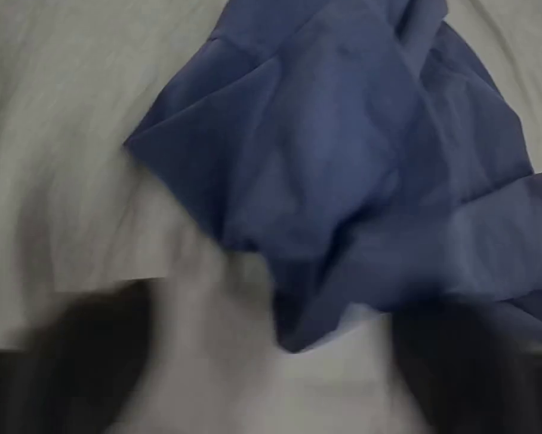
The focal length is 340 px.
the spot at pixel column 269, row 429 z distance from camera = 13.0 cm
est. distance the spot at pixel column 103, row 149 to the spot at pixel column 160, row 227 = 4.0 cm
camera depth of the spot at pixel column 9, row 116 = 11.4 cm
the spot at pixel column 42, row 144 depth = 11.8 cm
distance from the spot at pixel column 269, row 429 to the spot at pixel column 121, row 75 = 16.9 cm
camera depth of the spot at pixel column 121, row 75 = 13.8 cm
